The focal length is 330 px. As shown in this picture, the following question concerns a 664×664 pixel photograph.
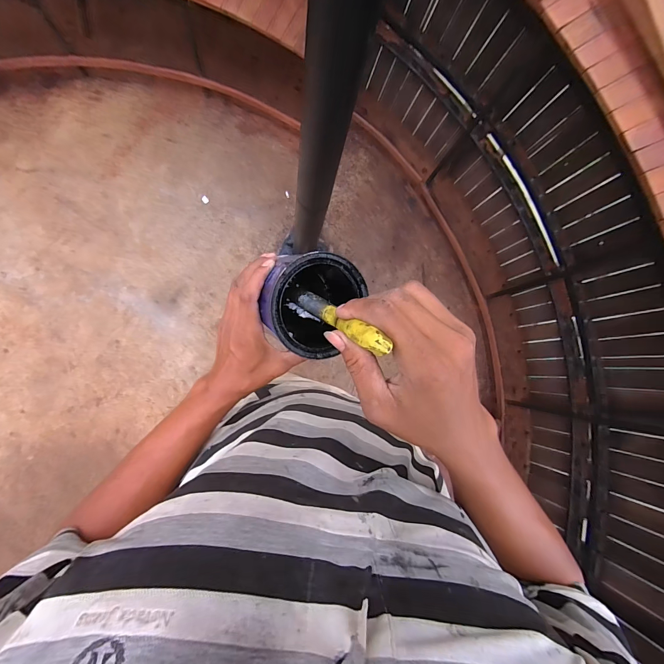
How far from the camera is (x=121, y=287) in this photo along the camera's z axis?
4.442 ft

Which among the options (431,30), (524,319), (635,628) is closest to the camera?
(635,628)

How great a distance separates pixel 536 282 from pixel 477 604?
63.09 inches

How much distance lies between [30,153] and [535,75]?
2003 mm

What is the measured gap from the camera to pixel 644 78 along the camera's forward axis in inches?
30.21

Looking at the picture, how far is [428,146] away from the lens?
1.639m

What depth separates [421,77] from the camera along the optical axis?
1.443m

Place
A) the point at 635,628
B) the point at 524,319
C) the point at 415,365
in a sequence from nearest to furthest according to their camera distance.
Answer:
the point at 415,365
the point at 635,628
the point at 524,319

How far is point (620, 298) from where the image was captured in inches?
50.04

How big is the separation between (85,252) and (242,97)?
95.2 centimetres

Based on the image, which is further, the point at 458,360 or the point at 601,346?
the point at 601,346

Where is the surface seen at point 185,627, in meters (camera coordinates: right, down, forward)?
(-0.065, 0.130, 0.145)

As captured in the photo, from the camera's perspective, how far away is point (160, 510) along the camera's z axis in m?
0.218

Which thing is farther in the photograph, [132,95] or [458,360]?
[132,95]

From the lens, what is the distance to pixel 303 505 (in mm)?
221

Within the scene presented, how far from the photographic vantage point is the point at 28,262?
1.310 metres

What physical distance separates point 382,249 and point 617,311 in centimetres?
96.5

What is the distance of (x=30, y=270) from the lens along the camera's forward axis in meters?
1.313

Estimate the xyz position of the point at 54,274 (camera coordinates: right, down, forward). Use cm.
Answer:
(-111.2, -23.2, 132.1)

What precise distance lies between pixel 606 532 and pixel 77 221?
2.397 metres

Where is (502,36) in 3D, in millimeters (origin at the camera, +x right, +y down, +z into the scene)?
(621, -1078, 1204)

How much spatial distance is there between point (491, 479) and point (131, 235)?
157.8 centimetres
